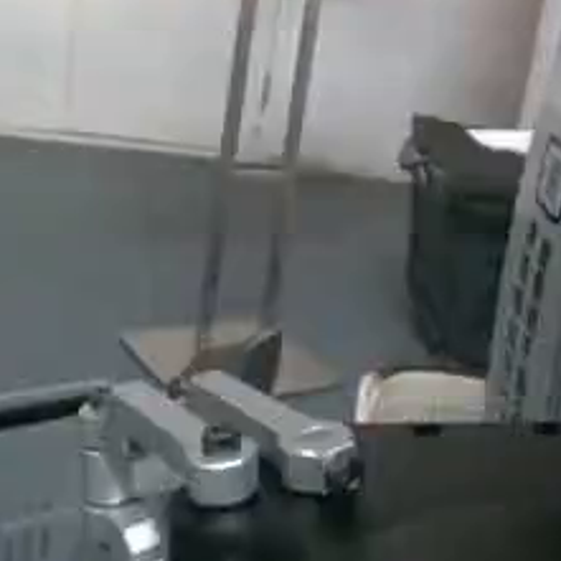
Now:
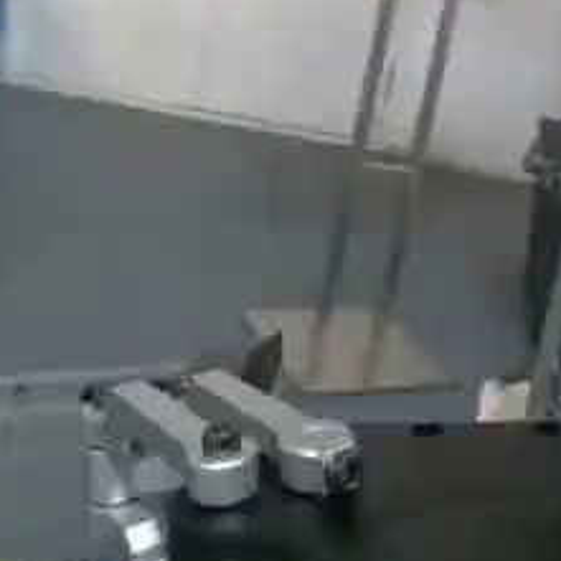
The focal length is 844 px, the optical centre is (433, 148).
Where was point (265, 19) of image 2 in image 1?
[128, 34]
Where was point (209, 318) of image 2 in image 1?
[83, 344]
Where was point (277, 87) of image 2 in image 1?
[147, 104]
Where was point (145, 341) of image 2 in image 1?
[14, 373]
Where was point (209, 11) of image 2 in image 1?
[68, 29]
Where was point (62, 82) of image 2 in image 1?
out of view
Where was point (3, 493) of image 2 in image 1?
out of view
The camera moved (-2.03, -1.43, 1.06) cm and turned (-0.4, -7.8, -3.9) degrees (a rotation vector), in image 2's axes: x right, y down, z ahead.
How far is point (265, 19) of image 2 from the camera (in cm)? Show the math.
Same point in image 1: (128, 34)
Lens distortion: small
Without the rotation = (128, 34) rotated by (0.4, 7.8, 3.9) degrees = (260, 16)
Disparity in x = 260 − 265 = -5 px, too small to triangulate
Depth ≈ 337.3 cm
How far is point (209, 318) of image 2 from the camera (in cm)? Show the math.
Same point in image 1: (83, 344)
Lens distortion: small
Without the rotation = (83, 344) rotated by (0.4, 7.8, 3.9) degrees = (200, 310)
Disparity in x = 200 − 209 = -9 px, too small to triangulate
Depth ≈ 153.3 cm
